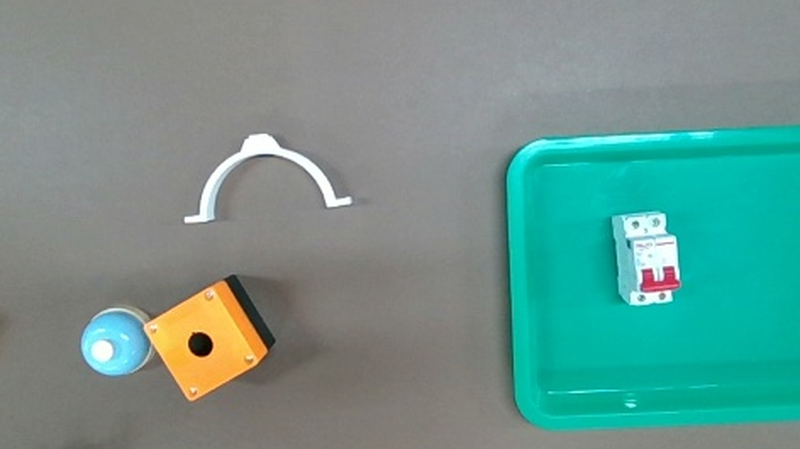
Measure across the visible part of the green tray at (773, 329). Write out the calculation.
Physical size ≈ 25.8 cm
Edge pixels: (696, 132), (709, 420)
Size in the image = √((709 - 696)² + (420 - 132)²) = 288 px
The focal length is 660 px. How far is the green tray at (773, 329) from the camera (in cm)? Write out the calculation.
Distance from the camera = focal length · physical size / size in the image = 660 · 25.8 / 288 = 59.1 cm
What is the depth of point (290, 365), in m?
0.624
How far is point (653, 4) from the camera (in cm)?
57.7
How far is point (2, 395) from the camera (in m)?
0.636
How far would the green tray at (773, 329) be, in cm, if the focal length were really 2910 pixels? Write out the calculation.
Distance from the camera = focal length · physical size / size in the image = 2910 · 25.8 / 288 = 260.7 cm
